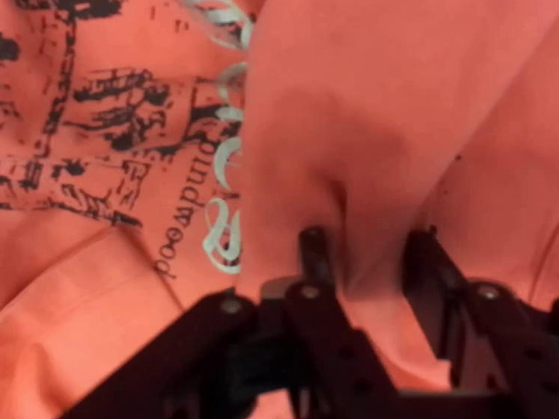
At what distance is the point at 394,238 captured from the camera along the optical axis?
159 millimetres

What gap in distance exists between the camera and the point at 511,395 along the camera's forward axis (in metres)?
0.090

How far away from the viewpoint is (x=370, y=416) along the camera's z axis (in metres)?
0.081

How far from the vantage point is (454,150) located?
0.491 ft

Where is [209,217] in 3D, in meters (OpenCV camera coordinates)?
(-0.024, 0.003, 0.185)

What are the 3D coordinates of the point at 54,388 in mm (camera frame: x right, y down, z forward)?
(-84, 67, 204)

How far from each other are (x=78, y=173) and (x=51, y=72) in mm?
33

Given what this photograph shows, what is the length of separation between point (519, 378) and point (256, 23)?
0.113 m

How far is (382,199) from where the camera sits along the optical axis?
15.5 centimetres

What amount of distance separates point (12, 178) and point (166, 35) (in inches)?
2.67

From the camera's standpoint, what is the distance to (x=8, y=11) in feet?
0.541

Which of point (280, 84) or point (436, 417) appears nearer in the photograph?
point (436, 417)

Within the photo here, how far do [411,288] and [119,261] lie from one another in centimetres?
9.8

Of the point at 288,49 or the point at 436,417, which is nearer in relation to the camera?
the point at 436,417

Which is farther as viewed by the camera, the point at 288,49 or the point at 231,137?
the point at 231,137

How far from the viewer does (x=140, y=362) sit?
0.102 metres

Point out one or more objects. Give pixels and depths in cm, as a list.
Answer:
- cloth (378, 26): 14.4 cm

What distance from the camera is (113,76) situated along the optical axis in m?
0.173
